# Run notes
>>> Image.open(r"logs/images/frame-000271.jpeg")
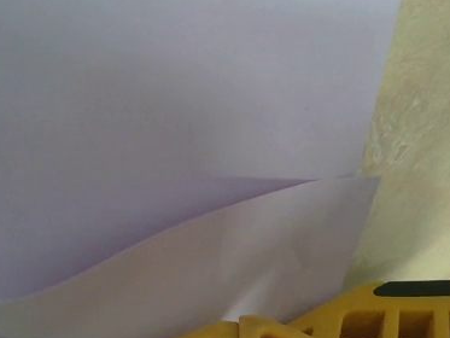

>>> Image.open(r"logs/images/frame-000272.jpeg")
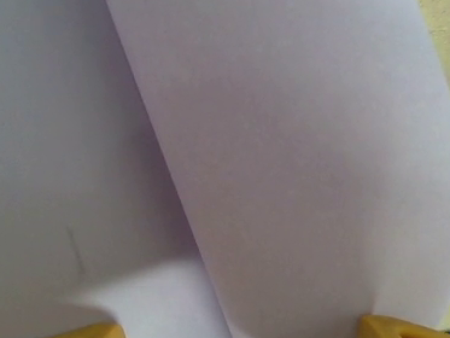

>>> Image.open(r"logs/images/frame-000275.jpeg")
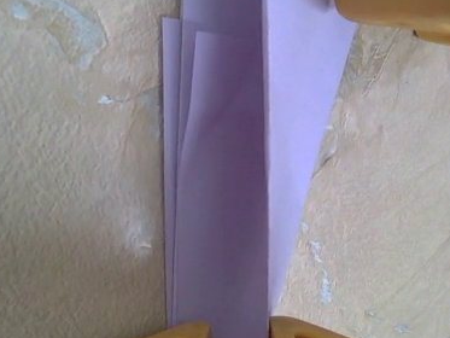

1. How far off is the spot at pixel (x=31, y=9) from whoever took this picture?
0.071 m
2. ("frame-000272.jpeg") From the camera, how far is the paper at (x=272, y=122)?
0.087 m
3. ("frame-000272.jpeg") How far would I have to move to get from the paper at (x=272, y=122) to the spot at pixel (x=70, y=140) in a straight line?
0.036 m
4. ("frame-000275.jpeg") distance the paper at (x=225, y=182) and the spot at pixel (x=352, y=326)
0.068 m
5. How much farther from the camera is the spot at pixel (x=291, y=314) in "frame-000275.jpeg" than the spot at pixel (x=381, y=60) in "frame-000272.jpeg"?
0.022 m
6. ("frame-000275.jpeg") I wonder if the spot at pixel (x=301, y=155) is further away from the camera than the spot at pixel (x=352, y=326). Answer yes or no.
no
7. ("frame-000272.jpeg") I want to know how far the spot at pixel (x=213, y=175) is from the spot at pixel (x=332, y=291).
0.038 m
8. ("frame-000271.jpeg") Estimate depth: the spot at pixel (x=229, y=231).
0.095 m
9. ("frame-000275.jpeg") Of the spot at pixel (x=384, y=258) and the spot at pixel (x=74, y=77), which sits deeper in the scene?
the spot at pixel (x=384, y=258)
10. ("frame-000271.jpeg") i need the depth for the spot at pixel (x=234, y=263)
0.100 m
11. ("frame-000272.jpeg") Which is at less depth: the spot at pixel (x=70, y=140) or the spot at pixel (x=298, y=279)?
the spot at pixel (x=70, y=140)
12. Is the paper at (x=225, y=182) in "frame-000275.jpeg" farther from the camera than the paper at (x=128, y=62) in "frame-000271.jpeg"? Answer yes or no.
yes
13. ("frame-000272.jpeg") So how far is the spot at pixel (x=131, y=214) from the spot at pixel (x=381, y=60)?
0.057 m
